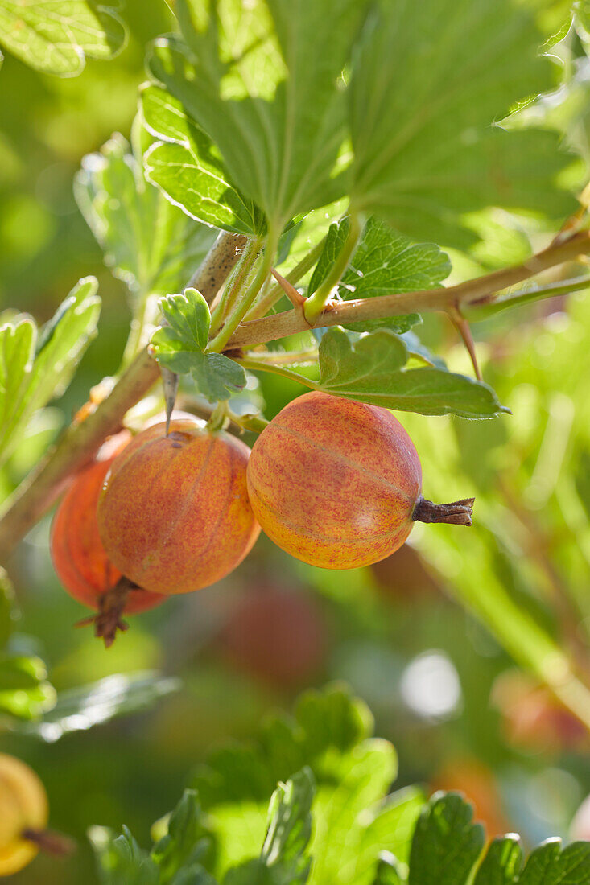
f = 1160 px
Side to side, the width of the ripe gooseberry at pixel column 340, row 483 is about 2 centimeters.
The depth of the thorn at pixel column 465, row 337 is 12 centimeters.
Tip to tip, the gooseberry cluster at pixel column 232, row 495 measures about 5 centimeters.
